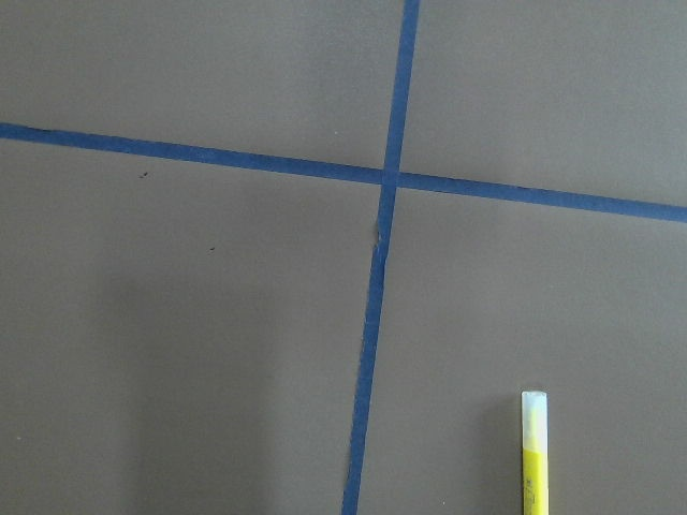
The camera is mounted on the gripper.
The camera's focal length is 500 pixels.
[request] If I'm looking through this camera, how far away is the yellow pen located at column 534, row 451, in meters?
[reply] 0.318 metres
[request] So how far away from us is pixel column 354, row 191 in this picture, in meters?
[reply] 0.325 metres
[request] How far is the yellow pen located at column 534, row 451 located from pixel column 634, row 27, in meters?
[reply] 0.288 metres
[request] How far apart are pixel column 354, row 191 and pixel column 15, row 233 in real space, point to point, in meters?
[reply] 0.222 metres
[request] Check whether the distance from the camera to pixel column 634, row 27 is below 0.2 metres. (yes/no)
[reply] no
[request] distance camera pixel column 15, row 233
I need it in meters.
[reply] 0.321 metres
